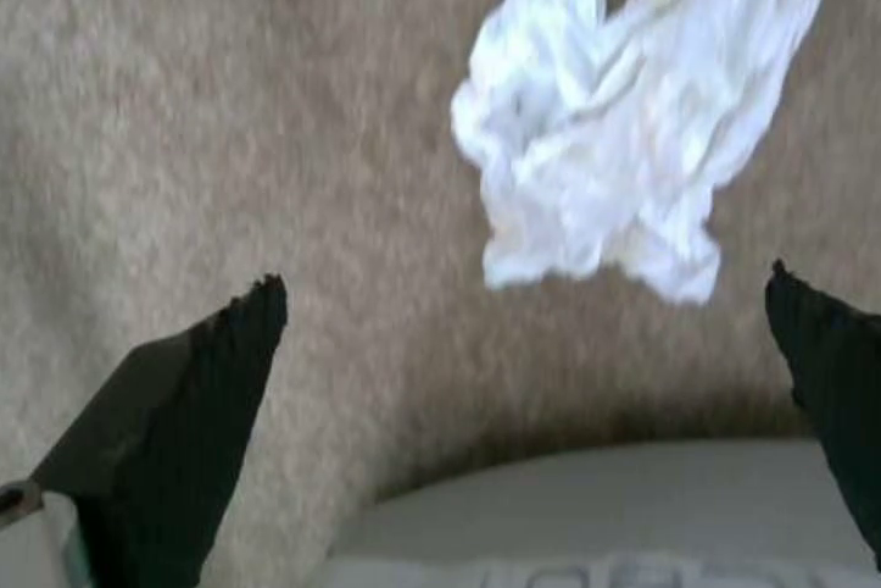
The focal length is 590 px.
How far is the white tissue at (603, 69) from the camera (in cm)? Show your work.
Actual size: about 8.1 cm
Endpoints: (484, 25), (764, 129)
Apparent size = sqrt((764 - 484)^2 + (129 - 25)^2) = 299 px
Distance from the camera = focal length * actual size / apparent size = 590 * 8.1 / 299 = 16.0 cm
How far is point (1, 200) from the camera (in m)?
0.28
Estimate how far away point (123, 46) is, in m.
0.22
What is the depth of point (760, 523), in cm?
16.6
